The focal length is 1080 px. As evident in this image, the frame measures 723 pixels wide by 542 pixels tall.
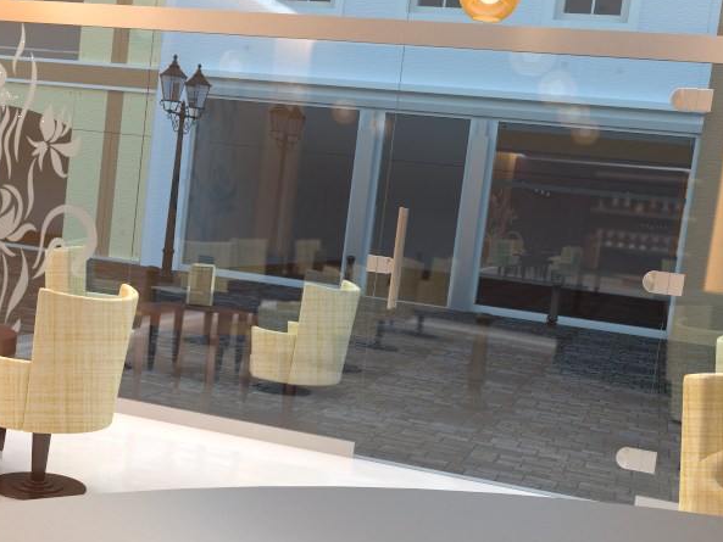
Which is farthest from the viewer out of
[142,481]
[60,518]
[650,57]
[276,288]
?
[276,288]

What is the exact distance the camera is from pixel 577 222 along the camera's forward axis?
6242 millimetres

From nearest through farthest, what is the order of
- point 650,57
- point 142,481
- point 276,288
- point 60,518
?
point 60,518
point 142,481
point 650,57
point 276,288

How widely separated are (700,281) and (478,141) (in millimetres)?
1445

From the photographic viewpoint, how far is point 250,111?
6.72 metres

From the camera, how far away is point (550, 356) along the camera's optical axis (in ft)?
20.7

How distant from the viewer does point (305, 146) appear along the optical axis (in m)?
6.64

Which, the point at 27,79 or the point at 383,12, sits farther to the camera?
the point at 27,79

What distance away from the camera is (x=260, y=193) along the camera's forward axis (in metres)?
6.72

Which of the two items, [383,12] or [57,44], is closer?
[383,12]

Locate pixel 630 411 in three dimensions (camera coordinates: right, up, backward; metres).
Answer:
(1.50, -0.79, -6.19)

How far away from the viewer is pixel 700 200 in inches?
239

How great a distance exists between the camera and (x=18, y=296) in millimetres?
7189

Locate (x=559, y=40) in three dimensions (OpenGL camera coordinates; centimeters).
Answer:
(109, 128, -623)

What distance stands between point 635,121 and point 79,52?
3.51 m

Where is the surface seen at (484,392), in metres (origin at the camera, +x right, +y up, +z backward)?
(0.72, -0.71, -6.40)

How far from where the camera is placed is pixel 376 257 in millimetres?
6538

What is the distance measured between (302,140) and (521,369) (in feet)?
6.22

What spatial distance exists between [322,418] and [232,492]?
16.9 ft

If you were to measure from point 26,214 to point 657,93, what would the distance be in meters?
4.05

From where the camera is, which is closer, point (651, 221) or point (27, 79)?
point (651, 221)

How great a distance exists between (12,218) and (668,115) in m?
4.19

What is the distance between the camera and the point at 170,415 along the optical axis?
691 cm
